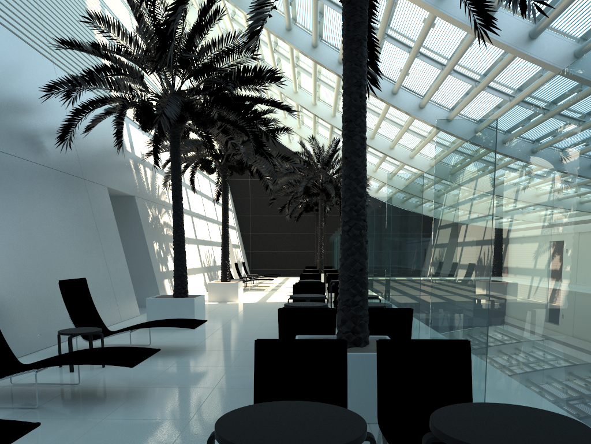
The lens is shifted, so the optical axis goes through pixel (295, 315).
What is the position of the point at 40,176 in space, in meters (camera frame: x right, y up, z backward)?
(-4.73, 2.57, -9.32)

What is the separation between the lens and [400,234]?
714cm

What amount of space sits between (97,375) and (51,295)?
10.4ft

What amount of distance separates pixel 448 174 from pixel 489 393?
75.6 inches

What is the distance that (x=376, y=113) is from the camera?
61.9ft

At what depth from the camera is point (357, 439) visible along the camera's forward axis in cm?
207

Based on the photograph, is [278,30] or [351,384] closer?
[351,384]

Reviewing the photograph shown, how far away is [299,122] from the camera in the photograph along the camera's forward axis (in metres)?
26.5

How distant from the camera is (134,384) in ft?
19.6

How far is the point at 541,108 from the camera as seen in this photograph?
3391 millimetres

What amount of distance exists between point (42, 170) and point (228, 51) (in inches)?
163

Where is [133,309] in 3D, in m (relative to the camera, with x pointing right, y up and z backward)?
(-4.01, 0.17, -12.46)

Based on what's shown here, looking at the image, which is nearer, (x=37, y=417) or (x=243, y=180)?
(x=37, y=417)

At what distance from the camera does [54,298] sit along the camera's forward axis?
350 inches

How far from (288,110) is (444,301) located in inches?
280

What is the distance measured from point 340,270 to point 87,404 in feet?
9.56

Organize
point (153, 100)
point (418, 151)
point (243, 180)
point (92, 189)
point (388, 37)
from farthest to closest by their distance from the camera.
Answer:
point (243, 180)
point (418, 151)
point (388, 37)
point (92, 189)
point (153, 100)

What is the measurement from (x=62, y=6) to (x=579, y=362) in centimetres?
1411

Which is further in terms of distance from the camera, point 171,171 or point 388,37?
point 388,37

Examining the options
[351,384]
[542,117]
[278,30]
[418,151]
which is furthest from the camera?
[418,151]

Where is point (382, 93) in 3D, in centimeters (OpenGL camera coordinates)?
(273, 697, -1579)

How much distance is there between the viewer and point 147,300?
10.3 meters

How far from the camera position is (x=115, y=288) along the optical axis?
458 inches
